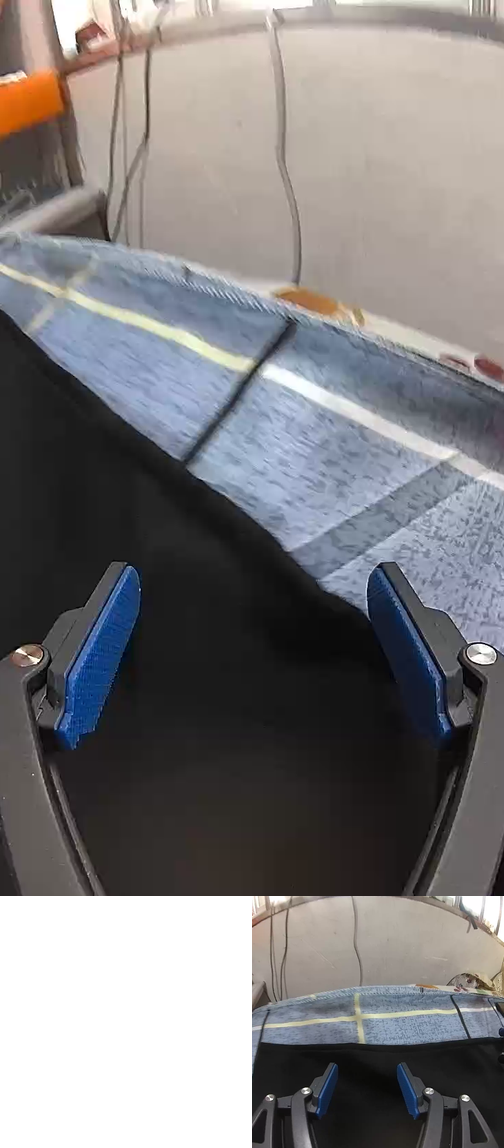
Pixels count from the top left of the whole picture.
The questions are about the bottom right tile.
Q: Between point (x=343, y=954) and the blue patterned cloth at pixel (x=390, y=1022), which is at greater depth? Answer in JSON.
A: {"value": "point (x=343, y=954)"}
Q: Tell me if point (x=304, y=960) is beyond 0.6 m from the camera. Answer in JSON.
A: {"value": false}
